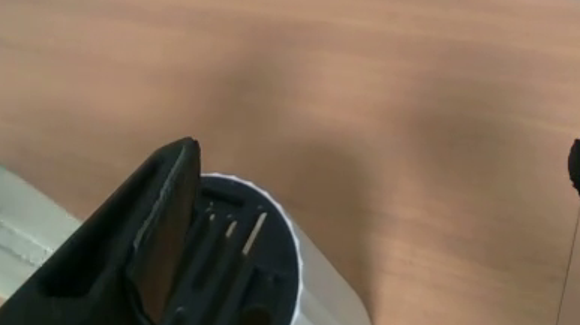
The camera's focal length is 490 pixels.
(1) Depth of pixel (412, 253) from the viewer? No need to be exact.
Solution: 17 inches.
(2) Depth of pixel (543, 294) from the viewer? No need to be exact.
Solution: 15 inches.
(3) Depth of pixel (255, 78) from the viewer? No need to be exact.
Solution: 25 inches.
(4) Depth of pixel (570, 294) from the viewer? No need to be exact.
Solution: 15 inches.
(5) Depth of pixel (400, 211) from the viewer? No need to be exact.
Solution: 18 inches.
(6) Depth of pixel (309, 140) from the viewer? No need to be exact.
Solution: 22 inches.
